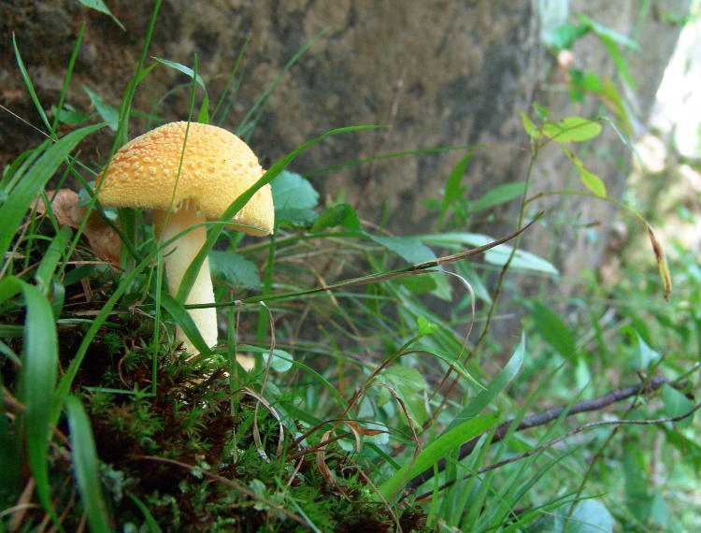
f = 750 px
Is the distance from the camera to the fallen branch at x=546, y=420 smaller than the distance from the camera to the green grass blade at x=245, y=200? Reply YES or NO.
NO
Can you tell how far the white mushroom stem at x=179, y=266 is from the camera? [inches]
approximately 12.5 in
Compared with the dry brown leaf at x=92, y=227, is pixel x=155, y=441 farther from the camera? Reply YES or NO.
NO
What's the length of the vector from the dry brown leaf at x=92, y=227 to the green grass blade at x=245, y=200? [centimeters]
approximately 8.3 cm
